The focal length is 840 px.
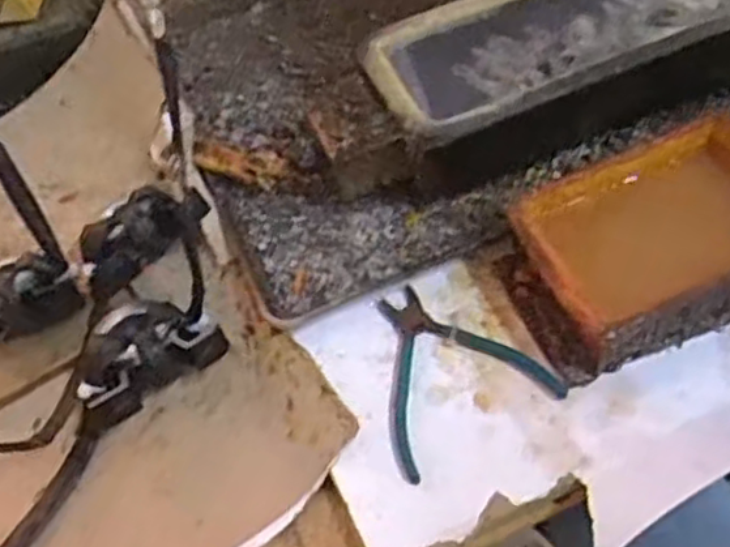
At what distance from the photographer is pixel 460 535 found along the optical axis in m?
0.552

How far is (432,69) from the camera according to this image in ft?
2.211

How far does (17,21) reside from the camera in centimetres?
81.8

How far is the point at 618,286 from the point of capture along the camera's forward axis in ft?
2.246

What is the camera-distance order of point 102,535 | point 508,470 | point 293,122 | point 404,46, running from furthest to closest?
point 293,122 → point 404,46 → point 102,535 → point 508,470

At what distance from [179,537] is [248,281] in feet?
0.625

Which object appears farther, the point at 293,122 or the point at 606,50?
the point at 293,122

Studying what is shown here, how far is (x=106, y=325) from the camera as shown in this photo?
0.668 metres

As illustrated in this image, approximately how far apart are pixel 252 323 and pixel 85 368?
0.123 metres

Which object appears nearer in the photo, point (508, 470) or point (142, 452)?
point (508, 470)

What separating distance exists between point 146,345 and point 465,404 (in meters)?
0.235

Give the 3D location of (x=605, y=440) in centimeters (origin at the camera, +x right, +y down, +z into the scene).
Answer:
(16.5, 11.4, 57.0)

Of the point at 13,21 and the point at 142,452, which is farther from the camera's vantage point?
the point at 13,21

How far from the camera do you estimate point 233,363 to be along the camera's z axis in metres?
0.671

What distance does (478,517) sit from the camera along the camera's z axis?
55.6 cm

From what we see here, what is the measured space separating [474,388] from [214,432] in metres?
0.195

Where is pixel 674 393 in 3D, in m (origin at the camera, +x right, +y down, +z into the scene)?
(0.221, 0.086, 0.587)

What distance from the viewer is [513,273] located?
647 mm

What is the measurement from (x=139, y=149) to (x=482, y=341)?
0.355 metres

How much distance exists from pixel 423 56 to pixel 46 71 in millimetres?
394

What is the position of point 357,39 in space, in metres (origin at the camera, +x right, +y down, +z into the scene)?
(-0.007, -0.237, 0.846)

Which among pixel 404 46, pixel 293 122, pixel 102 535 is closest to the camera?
pixel 102 535

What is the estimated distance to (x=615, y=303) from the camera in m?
0.686
